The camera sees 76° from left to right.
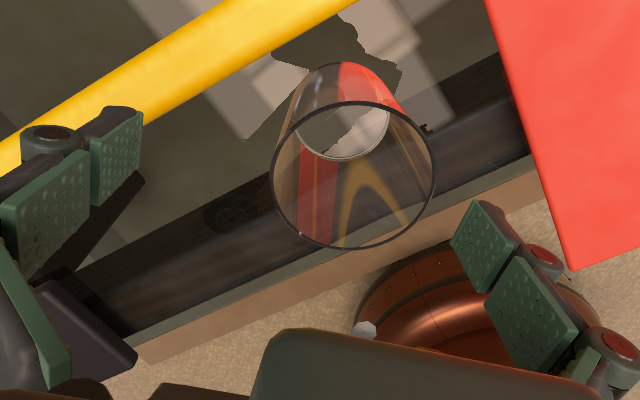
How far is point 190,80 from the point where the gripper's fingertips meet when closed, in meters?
0.117

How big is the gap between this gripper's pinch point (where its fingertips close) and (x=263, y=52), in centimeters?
10.5

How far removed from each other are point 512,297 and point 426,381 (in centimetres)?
12.1

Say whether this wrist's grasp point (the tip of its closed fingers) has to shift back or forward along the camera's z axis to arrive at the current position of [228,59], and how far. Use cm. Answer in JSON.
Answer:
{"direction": "forward", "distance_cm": 6.2}

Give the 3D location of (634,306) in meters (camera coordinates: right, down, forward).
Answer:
(0.762, 0.258, 0.992)

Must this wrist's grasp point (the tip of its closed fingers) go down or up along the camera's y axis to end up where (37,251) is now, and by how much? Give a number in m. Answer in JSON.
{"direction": "down", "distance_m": 0.020}

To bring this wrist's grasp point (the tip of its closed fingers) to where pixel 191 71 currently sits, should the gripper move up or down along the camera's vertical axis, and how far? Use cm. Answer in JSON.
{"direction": "up", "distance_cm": 6.7}

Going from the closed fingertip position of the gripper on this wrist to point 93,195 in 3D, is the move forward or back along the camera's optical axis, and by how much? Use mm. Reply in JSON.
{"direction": "back", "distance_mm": 36}

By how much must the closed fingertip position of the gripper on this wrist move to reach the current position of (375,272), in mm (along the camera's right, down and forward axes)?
(130, 172, 761)

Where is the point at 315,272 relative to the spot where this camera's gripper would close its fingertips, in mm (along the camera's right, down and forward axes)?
(-6, 168, 736)

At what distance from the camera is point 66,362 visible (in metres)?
0.066

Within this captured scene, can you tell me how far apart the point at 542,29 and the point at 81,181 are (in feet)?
0.846

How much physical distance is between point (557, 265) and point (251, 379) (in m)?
1.107

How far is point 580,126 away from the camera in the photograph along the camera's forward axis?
276mm

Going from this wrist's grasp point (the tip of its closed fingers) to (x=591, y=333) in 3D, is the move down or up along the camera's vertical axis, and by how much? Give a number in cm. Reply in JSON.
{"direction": "down", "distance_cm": 4.4}

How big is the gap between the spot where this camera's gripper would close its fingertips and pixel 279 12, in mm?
108

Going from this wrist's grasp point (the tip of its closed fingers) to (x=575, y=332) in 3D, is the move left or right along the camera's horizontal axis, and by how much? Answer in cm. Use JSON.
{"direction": "right", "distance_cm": 7.5}

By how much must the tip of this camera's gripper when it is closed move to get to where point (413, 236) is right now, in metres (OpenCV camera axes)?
(0.201, 0.084, 0.691)

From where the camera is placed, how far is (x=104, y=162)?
0.433 ft

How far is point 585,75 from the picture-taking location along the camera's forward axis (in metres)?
0.259
